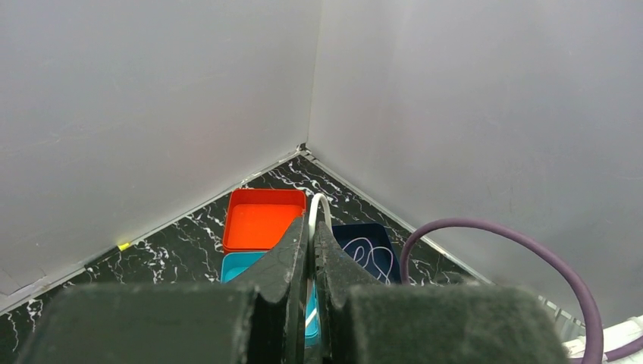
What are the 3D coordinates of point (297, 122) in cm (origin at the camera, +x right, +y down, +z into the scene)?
(-5.4, -18.8, 98.3)

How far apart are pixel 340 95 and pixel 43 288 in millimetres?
789

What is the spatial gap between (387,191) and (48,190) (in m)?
0.753

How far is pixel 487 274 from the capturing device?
2.590ft

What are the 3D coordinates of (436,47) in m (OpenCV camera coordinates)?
(0.235, -0.268, 0.634)

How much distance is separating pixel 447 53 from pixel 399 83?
0.410 ft

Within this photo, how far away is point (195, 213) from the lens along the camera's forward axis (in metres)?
0.826

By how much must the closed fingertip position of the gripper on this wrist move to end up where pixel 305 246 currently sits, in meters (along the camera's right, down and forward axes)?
(-0.001, 0.003, -0.037)

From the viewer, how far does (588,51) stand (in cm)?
47.7

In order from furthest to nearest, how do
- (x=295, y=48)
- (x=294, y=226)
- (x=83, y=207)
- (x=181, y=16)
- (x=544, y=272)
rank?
(x=295, y=48), (x=544, y=272), (x=83, y=207), (x=181, y=16), (x=294, y=226)

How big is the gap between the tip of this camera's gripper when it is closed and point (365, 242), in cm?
66.4

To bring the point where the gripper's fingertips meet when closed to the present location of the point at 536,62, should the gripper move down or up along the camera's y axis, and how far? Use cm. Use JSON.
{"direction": "up", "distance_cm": 21.8}

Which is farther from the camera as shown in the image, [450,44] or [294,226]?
[450,44]

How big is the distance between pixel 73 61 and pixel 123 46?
8.0 centimetres

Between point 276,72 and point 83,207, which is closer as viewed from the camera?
point 83,207

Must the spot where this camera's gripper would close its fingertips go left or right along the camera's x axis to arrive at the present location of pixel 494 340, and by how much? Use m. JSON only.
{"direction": "right", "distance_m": 0.019}

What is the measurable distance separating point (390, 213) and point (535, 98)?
0.440 metres

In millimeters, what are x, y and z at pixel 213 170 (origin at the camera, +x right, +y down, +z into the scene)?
(-262, -38, 842)

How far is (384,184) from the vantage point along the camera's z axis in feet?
2.965

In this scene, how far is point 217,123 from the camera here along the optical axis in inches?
30.51

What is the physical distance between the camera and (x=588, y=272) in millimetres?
622

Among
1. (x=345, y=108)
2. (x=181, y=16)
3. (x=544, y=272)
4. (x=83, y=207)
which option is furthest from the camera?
(x=345, y=108)

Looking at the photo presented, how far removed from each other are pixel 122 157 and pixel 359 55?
0.563 meters

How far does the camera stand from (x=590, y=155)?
53.3 centimetres

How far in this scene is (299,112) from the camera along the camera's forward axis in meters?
0.965

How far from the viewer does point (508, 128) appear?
1.983 feet

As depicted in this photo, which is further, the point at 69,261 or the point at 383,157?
the point at 383,157
